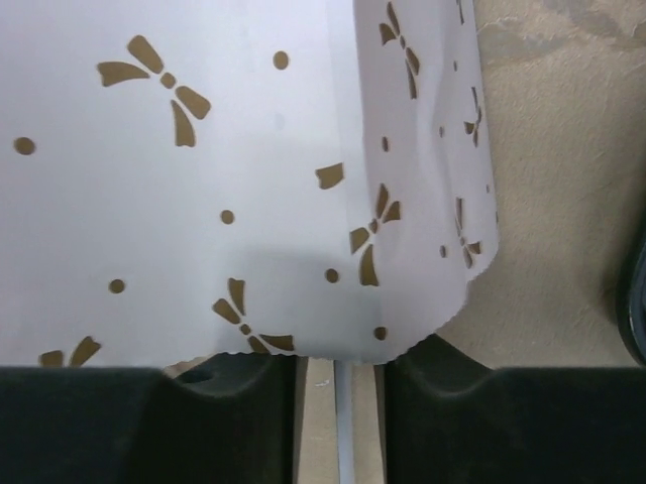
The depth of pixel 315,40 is 70 millimetres.
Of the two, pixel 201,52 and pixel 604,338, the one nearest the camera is pixel 201,52.
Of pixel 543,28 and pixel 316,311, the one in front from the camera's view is pixel 316,311.
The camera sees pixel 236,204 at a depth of 82 millimetres.
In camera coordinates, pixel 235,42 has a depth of 75 millimetres.
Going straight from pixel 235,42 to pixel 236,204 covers 28 millimetres.
